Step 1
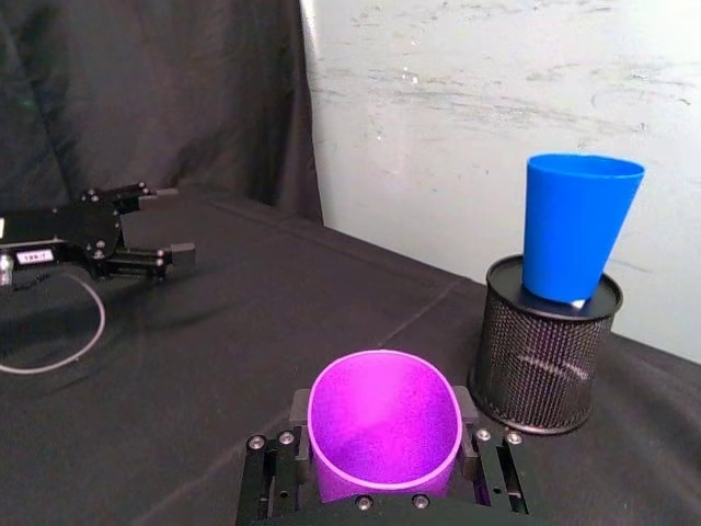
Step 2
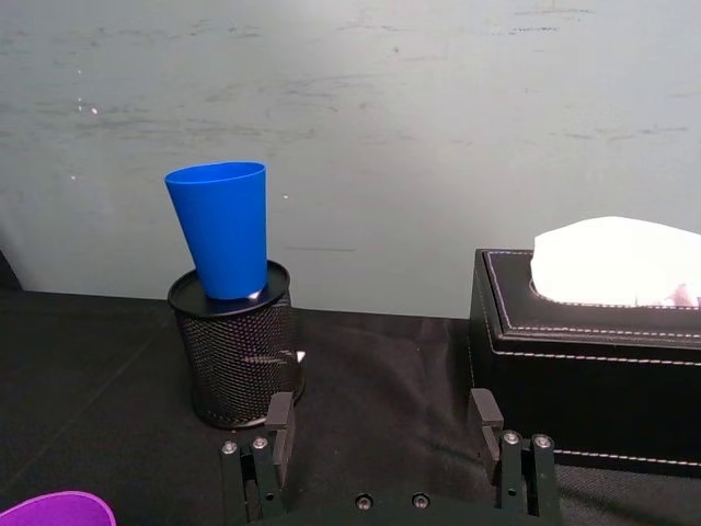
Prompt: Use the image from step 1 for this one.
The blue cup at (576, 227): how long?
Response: 10.0 cm.

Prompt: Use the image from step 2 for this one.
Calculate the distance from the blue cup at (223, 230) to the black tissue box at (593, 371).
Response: 22.8 cm.

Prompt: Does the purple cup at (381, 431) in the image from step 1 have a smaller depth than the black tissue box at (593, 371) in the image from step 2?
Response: Yes.

